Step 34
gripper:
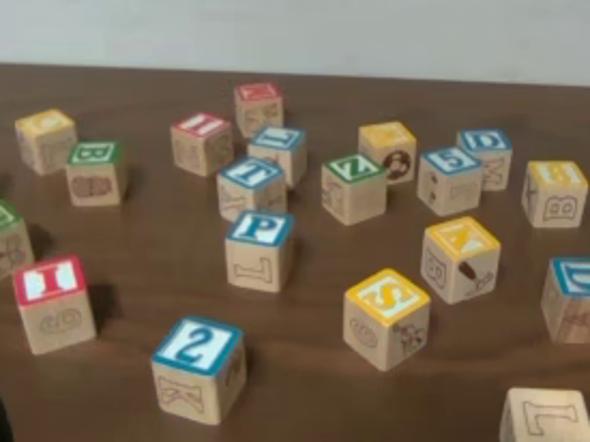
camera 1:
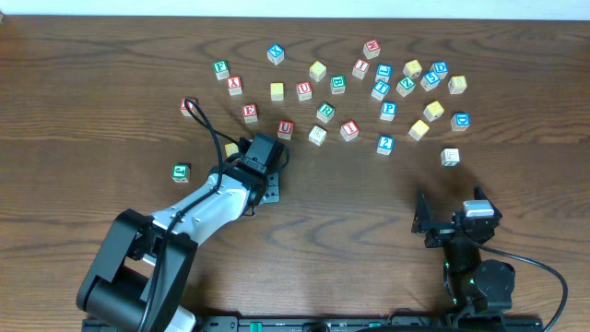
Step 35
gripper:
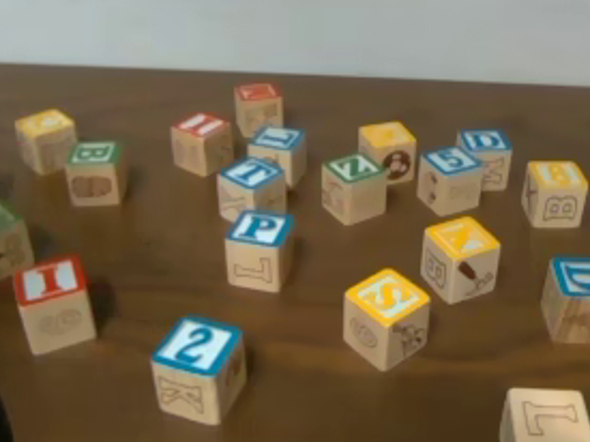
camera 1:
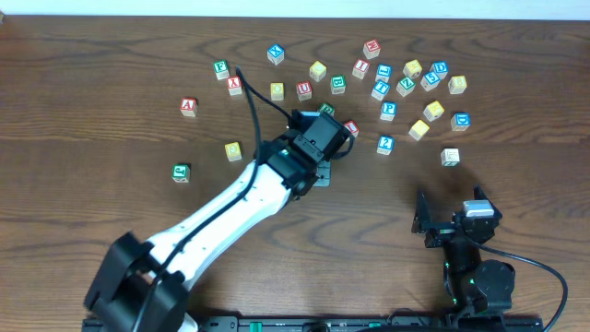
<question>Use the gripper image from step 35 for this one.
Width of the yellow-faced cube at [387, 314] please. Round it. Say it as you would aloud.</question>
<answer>Two inches.</answer>
